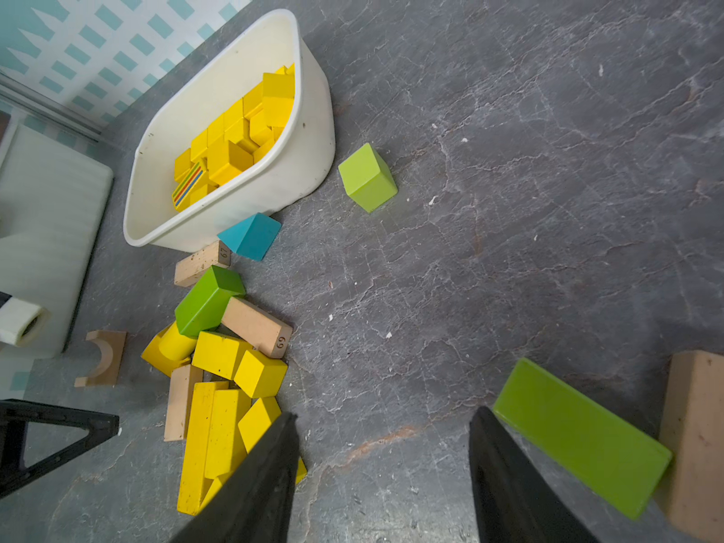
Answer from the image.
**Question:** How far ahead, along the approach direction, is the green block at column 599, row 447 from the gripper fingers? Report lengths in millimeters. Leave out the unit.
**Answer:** 17

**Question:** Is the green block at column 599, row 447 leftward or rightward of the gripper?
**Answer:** right

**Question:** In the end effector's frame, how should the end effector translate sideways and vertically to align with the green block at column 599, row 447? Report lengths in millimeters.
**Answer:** right 88; down 29

